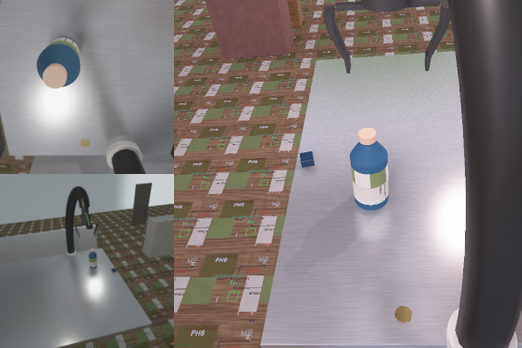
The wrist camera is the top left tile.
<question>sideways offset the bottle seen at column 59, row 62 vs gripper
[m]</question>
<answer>Left 0.029 metres</answer>
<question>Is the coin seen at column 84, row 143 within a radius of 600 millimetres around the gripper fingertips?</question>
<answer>Yep</answer>
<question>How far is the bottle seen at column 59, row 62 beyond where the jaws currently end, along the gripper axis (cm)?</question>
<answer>13.5 centimetres</answer>
